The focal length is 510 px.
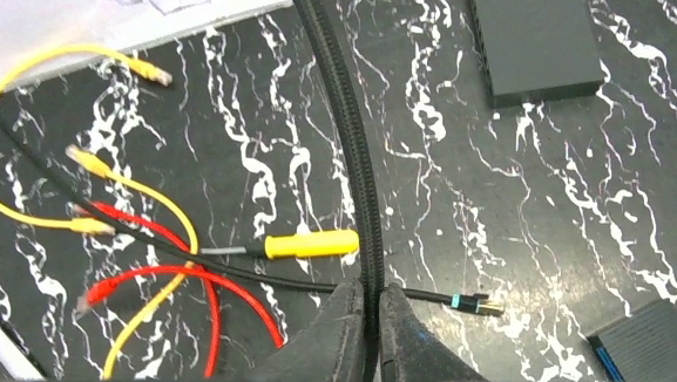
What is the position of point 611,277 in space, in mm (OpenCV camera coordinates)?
(230, 72, 404)

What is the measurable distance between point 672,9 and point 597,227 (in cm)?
24.2

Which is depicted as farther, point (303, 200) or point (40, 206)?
point (40, 206)

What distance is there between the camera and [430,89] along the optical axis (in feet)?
1.628

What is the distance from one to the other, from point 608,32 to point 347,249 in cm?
33.1

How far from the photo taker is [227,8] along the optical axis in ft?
1.867

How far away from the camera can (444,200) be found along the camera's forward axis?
1.487 ft

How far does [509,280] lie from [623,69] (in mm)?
235

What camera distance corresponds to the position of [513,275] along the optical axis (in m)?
0.419

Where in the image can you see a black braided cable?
(343, 121)

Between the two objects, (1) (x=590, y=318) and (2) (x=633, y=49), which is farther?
(2) (x=633, y=49)

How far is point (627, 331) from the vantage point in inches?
14.38

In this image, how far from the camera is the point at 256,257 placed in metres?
0.465

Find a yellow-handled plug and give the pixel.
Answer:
(312, 246)

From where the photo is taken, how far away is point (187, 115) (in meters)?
0.532

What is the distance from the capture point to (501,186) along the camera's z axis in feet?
1.473

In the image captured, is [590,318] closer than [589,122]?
Yes

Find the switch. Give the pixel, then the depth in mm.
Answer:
[654,343], 358 mm

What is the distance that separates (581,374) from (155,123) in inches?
18.15

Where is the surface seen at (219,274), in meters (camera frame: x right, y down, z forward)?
(-0.106, 0.076, 0.464)
